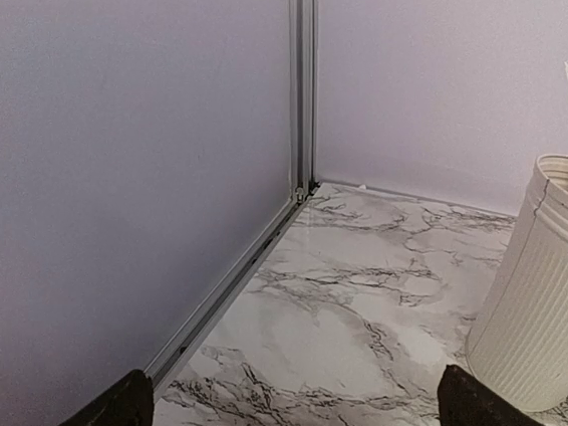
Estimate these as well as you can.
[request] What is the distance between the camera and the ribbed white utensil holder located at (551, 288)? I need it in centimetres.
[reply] Approx. 14 centimeters.
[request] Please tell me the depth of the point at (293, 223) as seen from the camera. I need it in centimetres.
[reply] Approx. 40 centimeters.
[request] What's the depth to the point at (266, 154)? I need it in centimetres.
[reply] Approx. 43 centimeters.
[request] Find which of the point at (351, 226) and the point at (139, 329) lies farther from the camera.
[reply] The point at (351, 226).
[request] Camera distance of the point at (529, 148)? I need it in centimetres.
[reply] Approx. 38 centimeters.
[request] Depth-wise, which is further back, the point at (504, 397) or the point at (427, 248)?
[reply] The point at (427, 248).
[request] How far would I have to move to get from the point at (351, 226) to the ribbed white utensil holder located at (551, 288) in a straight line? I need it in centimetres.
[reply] Approx. 26 centimeters.
